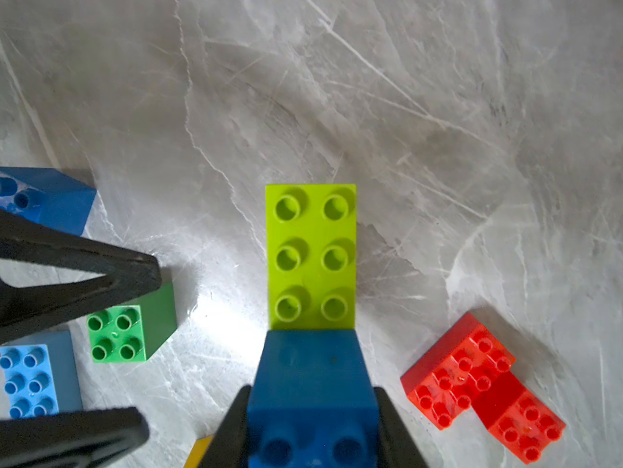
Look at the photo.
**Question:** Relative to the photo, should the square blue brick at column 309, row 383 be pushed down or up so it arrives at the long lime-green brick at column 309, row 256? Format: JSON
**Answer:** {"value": "up"}

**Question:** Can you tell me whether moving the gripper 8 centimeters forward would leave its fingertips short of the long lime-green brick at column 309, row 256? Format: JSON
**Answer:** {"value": false}

